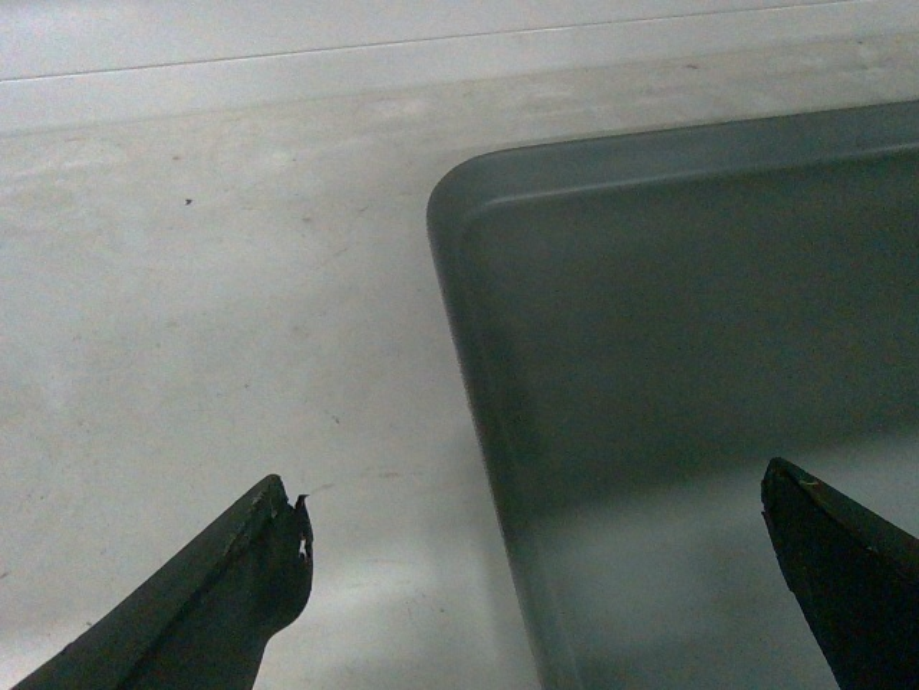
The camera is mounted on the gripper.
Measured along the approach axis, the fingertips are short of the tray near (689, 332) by 85 millimetres.
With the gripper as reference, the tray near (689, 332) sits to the right.
